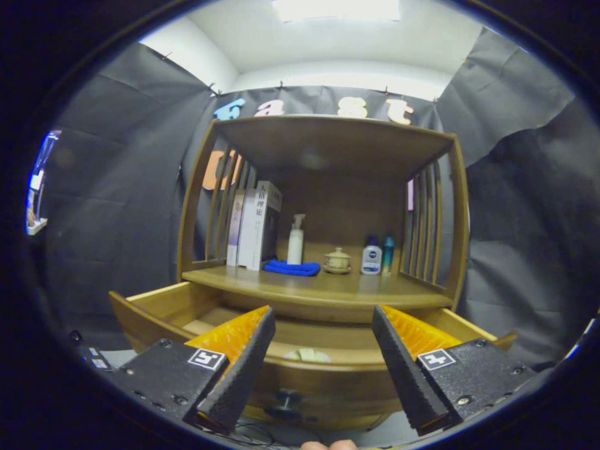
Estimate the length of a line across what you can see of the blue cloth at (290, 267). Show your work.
True span ≈ 14.6 cm
Opposite edges: (264, 266), (319, 270)
Span in the image = √((319 - 264)² + (270 - 266)²) = 55 px
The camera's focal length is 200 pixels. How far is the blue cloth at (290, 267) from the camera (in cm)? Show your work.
Depth = focal length · true span / span in the image = 200 · 14.6 / 55 = 53.1 cm
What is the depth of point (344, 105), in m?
0.978
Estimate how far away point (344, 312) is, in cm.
43.6
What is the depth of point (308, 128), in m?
0.382
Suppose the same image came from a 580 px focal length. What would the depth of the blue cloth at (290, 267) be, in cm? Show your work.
Depth = focal length · true span / span in the image = 580 · 14.6 / 55 = 154.0 cm
